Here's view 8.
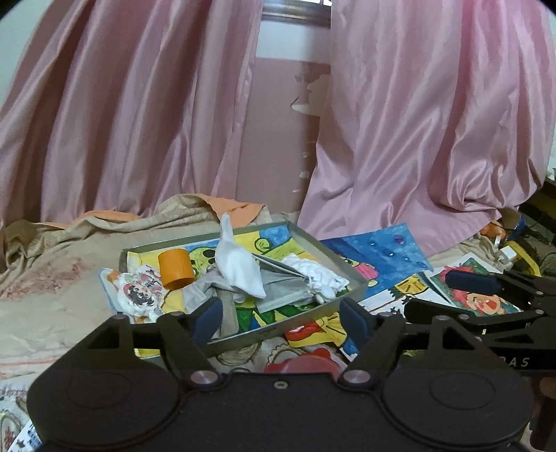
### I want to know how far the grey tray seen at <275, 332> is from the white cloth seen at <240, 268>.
A straight line from the grey tray seen at <275, 332> to the white cloth seen at <240, 268> would be 9.4 cm long.

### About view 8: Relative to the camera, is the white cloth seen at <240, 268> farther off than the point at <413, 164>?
no

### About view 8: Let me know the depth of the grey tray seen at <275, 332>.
The estimated depth of the grey tray seen at <275, 332> from the camera is 31.8 cm.

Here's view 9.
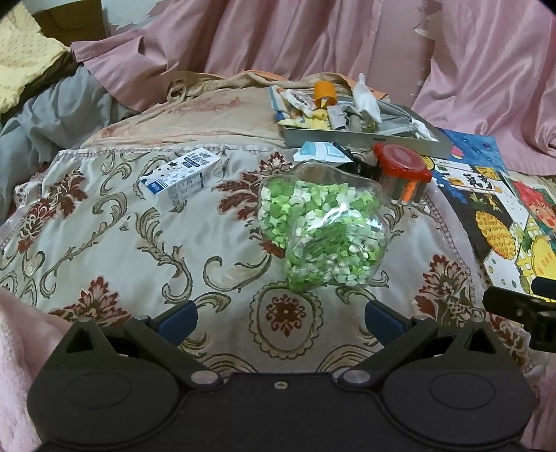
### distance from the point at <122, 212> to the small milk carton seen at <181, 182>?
In the real scene, the point at <122, 212> and the small milk carton seen at <181, 182> are separated by 9.3 cm, point to point.

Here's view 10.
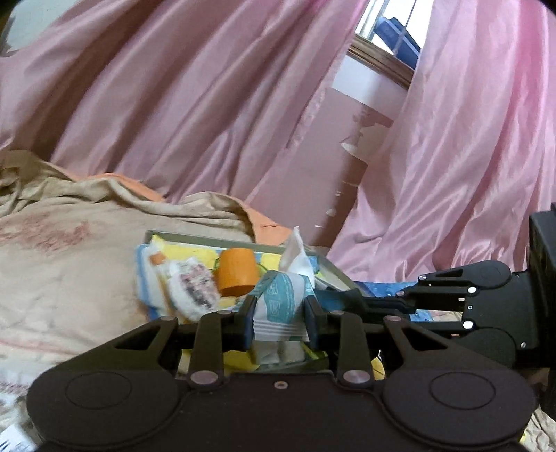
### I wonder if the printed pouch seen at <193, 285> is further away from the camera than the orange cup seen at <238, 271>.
no

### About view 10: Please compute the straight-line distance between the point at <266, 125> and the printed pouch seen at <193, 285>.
The direct distance between the point at <266, 125> and the printed pouch seen at <193, 285> works out to 39.7 cm.

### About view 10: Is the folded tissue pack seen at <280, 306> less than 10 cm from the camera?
no

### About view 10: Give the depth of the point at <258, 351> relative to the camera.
From the lens, the point at <258, 351> is about 23.1 cm away.

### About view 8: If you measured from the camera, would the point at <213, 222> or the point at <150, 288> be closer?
Looking at the point at <213, 222> and the point at <150, 288>, what sits nearer the lens is the point at <150, 288>.

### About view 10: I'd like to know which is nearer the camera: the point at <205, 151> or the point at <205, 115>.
Of the point at <205, 151> and the point at <205, 115>, the one in front from the camera's view is the point at <205, 115>.

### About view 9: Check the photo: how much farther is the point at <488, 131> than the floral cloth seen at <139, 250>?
Relative to the floral cloth seen at <139, 250>, the point at <488, 131> is further back by 27.4 cm.

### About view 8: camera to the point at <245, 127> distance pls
Measured from the camera, the point at <245, 127> is 60.2 cm away.

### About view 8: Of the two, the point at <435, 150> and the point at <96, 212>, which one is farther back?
Of the point at <435, 150> and the point at <96, 212>, the camera is farther from the point at <435, 150>.

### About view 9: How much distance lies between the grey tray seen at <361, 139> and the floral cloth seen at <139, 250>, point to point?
The floral cloth seen at <139, 250> lies at a distance from the grey tray seen at <361, 139> of about 38.8 cm.

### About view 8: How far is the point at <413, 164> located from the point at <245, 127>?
The Euclidean distance from the point at <413, 164> to the point at <245, 127> measures 43.3 cm.

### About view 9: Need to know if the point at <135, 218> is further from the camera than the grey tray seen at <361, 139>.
no

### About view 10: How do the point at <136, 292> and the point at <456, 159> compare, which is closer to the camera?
Comparing how far the point at <136, 292> and the point at <456, 159> are from the camera, the nearer is the point at <136, 292>.

